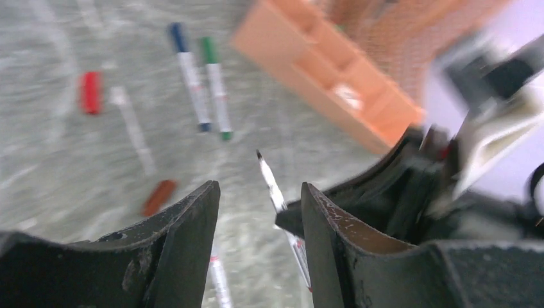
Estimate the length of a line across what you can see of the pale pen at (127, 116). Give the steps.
True size ≈ 9.9 cm
Edge pixels: (113, 86), (153, 173)
Apparent size = √((153 − 113)² + (173 − 86)²) = 96 px
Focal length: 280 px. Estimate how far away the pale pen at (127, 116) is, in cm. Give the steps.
Distance = focal length × true size / apparent size = 280 × 9.9 / 96 = 28.9 cm
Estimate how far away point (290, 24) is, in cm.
33.9
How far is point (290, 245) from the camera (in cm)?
34.6
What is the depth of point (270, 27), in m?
0.351
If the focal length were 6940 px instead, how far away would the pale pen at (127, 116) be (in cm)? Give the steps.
Distance = focal length × true size / apparent size = 6940 × 9.9 / 96 = 715.7 cm
